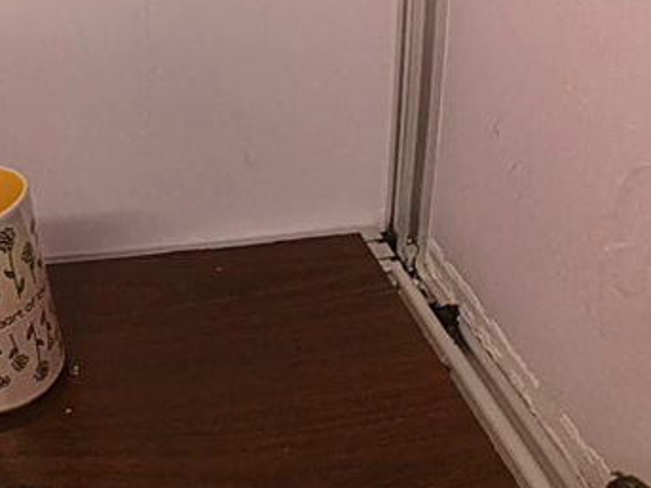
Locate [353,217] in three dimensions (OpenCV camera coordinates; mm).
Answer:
(25, -23, 564)

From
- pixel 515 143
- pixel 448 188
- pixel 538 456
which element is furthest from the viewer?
pixel 448 188

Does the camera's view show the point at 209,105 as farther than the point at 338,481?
Yes

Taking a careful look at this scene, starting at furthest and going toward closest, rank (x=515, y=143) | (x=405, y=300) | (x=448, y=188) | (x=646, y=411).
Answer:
(x=448, y=188), (x=405, y=300), (x=515, y=143), (x=646, y=411)

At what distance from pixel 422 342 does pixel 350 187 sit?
188 millimetres

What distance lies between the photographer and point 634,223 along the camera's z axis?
0.980 ft

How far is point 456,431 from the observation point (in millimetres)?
336

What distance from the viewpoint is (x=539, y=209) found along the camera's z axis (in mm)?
387

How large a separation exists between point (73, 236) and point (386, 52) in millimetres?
295

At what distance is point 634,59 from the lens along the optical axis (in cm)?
28.1

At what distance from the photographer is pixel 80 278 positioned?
451 mm

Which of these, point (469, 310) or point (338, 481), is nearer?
point (338, 481)

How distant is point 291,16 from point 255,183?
0.456ft

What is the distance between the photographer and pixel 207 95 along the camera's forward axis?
0.48 m

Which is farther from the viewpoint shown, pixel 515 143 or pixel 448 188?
pixel 448 188

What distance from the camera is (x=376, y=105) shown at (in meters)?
0.52

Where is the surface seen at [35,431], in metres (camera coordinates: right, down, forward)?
(-0.157, 0.105, 0.319)

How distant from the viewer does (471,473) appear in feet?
1.01

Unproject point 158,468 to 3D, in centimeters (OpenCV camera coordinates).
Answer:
(-8.3, 11.5, 30.7)

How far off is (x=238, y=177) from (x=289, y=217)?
6.0 centimetres

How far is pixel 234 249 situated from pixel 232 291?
0.181 ft

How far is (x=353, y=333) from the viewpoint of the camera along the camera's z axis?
411 mm

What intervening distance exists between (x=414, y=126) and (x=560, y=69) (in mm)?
181
